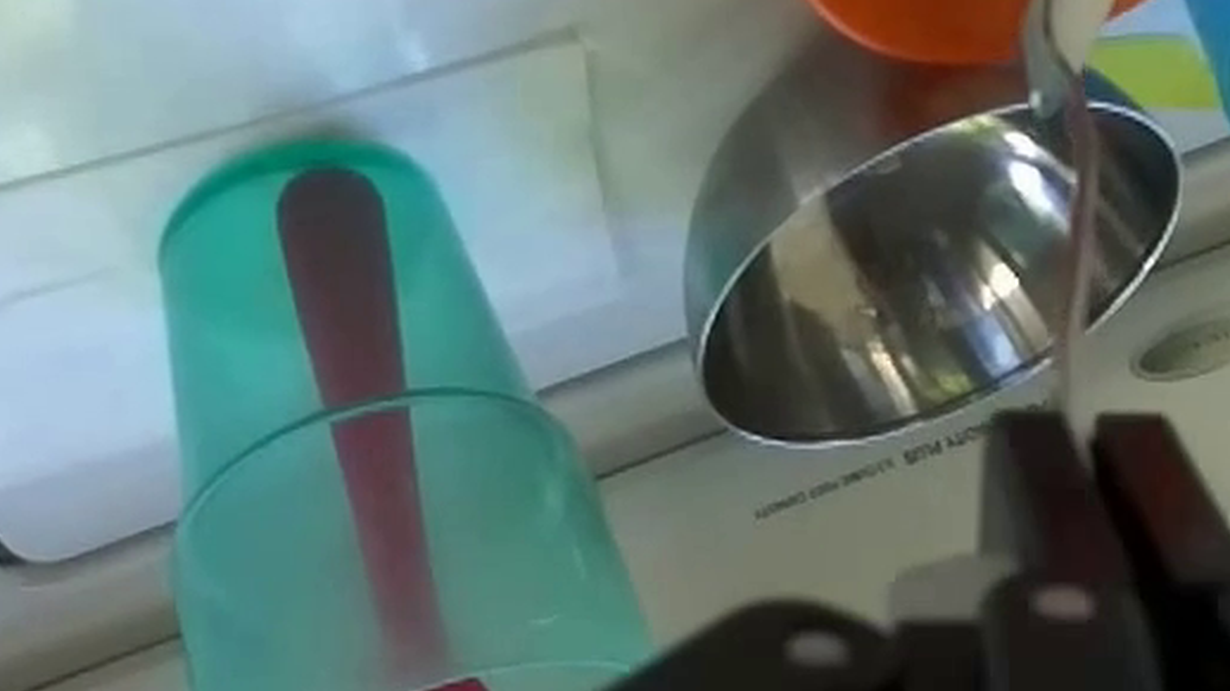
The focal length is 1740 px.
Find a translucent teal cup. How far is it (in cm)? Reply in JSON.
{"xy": [400, 575], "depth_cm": 30.8}
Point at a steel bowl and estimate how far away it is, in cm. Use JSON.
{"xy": [875, 267], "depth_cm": 42.9}
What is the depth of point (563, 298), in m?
0.450
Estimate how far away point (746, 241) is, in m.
0.365
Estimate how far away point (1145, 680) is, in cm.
11.4
